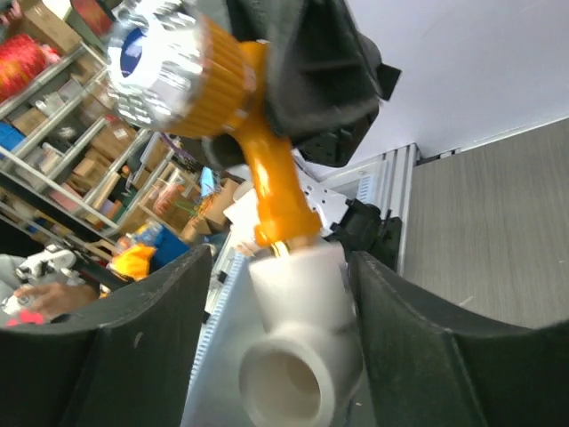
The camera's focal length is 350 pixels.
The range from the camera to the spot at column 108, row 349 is 66 mm.
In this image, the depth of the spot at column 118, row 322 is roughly 70 mm.
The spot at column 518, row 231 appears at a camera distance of 497 mm.
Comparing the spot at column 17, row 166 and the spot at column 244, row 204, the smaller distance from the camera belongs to the spot at column 244, row 204.
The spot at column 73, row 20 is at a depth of 3044 mm.
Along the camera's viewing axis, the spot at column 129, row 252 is 2141 mm out.
